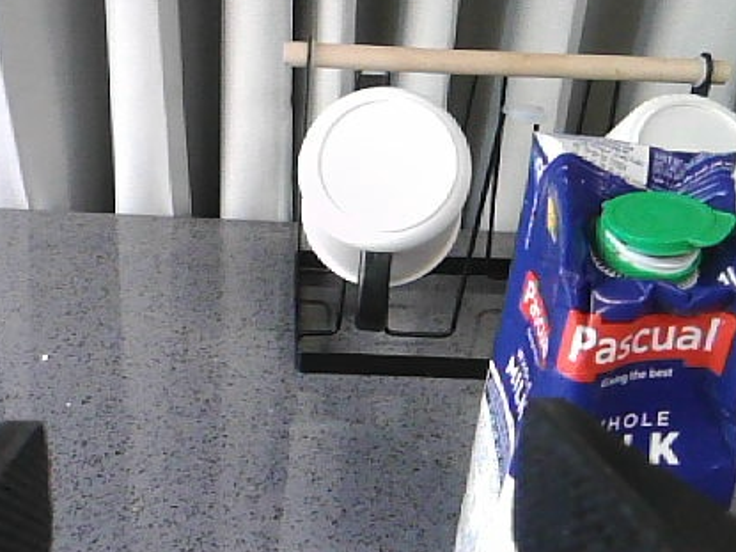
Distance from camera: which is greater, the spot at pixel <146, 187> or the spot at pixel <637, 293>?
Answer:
The spot at pixel <146, 187>.
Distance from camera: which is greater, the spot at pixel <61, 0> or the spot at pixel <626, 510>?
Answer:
The spot at pixel <61, 0>.
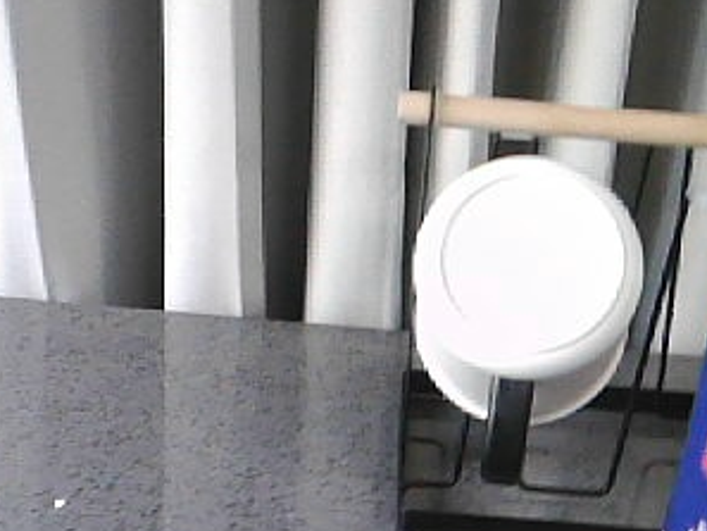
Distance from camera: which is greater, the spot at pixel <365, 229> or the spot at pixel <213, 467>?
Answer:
The spot at pixel <365, 229>.
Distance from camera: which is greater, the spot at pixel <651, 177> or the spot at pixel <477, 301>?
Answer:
The spot at pixel <651, 177>.
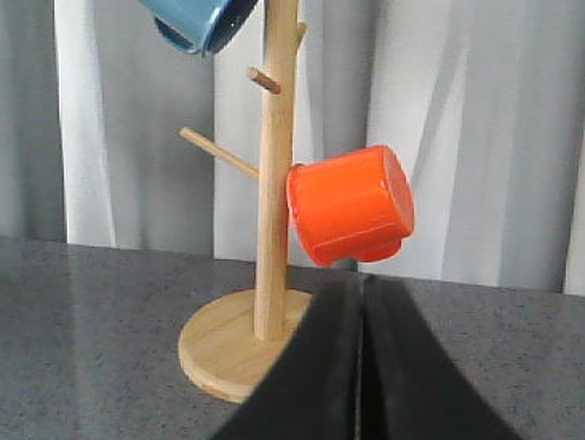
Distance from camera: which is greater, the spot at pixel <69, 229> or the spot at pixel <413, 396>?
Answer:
The spot at pixel <69, 229>.
